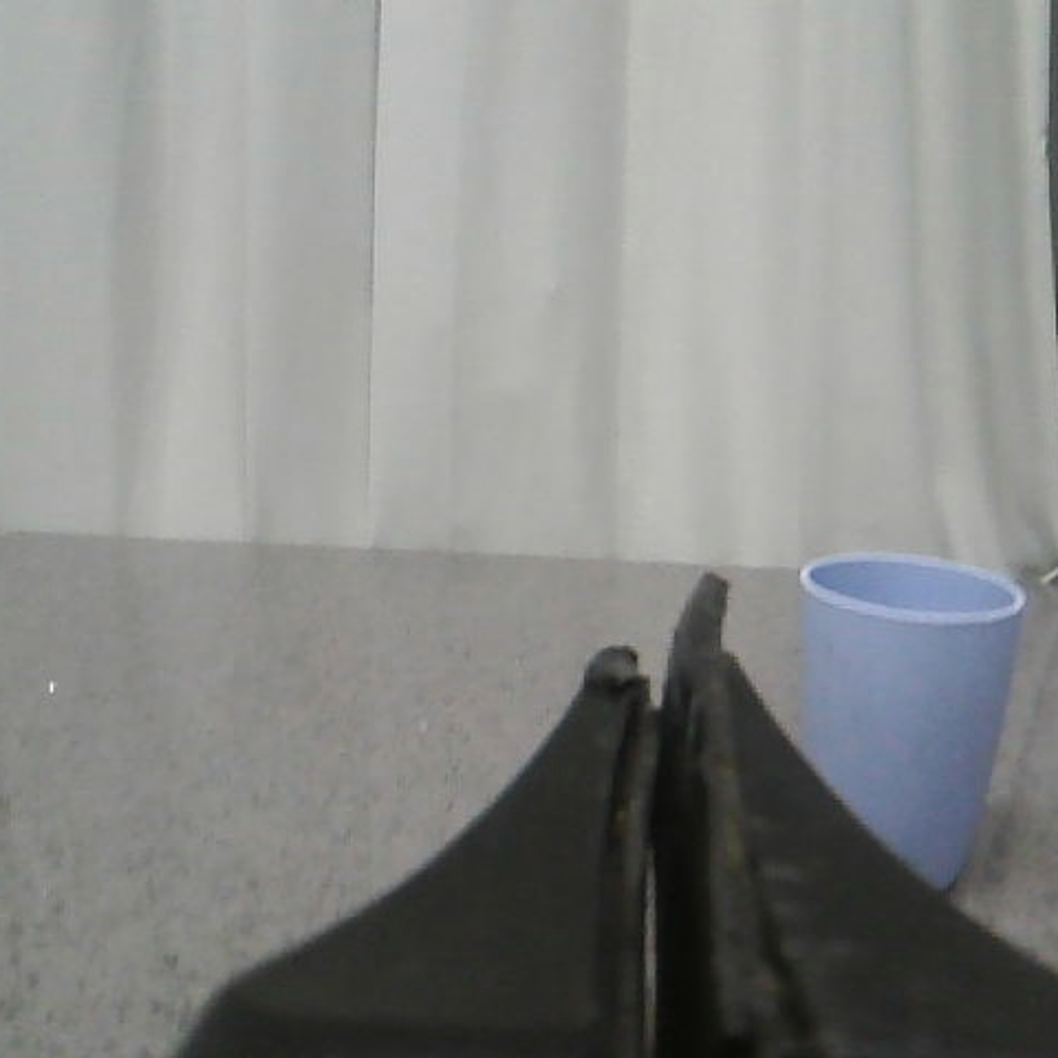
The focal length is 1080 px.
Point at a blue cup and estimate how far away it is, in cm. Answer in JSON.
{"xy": [907, 633], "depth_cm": 35.2}
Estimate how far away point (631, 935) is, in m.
0.076
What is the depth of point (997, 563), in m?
0.819
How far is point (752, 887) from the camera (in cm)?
7.3
